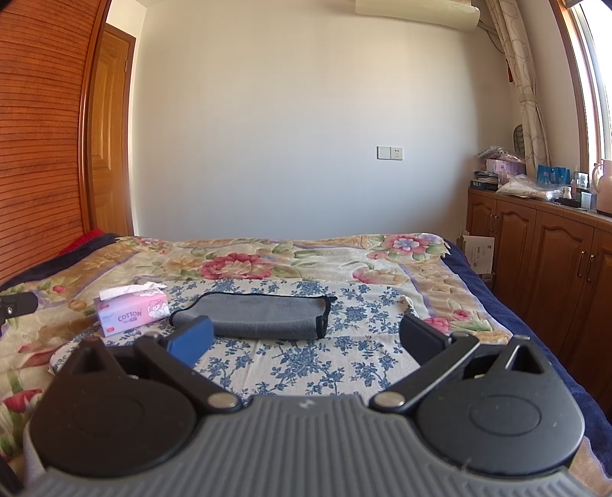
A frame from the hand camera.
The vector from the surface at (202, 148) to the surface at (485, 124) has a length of 1.95 meters.
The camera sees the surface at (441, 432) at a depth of 0.04 meters.
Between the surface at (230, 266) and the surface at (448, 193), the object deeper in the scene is the surface at (448, 193).
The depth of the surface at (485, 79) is 1.42 meters.
